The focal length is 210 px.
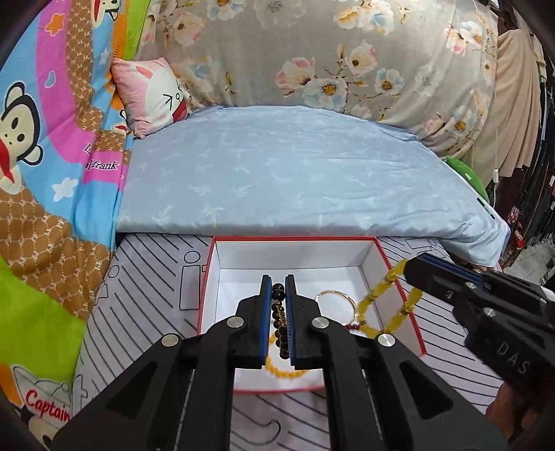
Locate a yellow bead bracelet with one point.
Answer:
(380,298)

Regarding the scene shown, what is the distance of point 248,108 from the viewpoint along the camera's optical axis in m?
0.882

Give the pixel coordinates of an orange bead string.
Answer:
[283,372]

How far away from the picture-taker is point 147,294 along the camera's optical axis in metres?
0.248

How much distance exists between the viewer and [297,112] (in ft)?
2.915

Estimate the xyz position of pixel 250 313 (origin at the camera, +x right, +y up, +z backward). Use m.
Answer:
(-0.012, -0.039, -0.088)

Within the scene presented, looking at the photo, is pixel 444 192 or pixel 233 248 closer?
pixel 233 248

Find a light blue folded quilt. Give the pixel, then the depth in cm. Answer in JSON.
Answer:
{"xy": [295, 167], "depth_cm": 49.3}

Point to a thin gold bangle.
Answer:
(336,298)

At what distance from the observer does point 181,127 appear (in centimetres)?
68.5

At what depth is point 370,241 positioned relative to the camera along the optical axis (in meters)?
0.290

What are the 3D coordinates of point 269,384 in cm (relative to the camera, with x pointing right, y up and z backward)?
(-1.0, -17.1, -18.3)

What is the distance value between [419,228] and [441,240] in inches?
5.06

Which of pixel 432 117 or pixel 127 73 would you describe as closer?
pixel 127 73

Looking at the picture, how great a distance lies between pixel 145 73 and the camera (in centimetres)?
51.9

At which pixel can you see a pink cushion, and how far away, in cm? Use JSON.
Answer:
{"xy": [153, 94], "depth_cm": 57.6}

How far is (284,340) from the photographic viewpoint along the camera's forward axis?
0.356 feet

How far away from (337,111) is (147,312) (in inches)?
44.38

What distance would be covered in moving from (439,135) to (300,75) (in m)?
0.826

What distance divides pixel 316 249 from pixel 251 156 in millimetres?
332

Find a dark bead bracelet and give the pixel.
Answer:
[278,312]

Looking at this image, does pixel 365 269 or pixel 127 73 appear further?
pixel 127 73

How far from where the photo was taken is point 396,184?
505 mm
